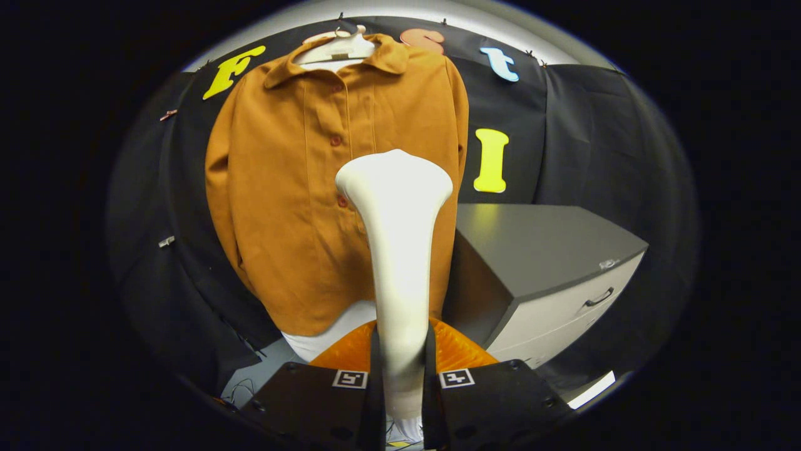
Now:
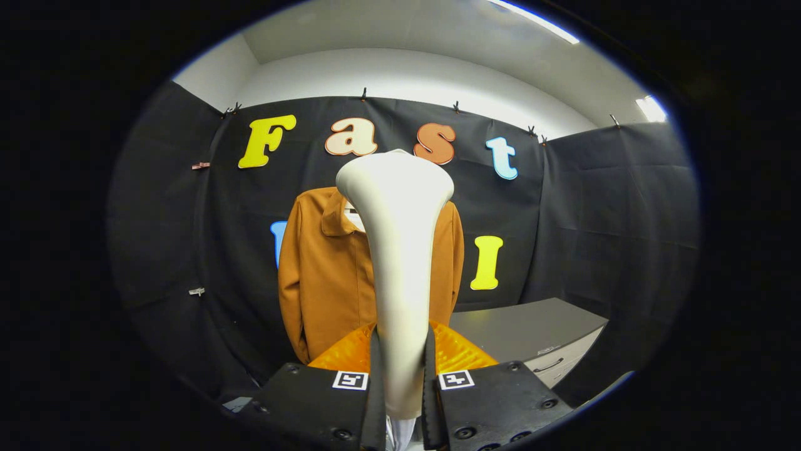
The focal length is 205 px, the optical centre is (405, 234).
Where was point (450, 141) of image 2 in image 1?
[439, 42]
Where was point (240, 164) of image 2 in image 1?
[205, 96]
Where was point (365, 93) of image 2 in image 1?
[342, 15]
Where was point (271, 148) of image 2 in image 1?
[237, 72]
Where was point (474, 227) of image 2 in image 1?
[475, 118]
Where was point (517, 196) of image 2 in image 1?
[521, 99]
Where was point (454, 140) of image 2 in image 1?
[443, 42]
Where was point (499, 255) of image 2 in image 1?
[505, 153]
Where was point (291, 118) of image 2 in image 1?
[261, 47]
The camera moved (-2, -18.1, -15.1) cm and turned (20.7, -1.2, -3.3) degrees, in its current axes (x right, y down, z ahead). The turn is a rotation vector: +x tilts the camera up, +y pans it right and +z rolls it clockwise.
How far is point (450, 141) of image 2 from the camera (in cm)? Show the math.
Same point in image 1: (439, 42)
Lens distortion: too large to triangulate
Depth ≈ 87.7 cm
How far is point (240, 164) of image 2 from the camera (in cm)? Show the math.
Same point in image 1: (205, 96)
Lens distortion: too large to triangulate
Depth ≈ 65.6 cm
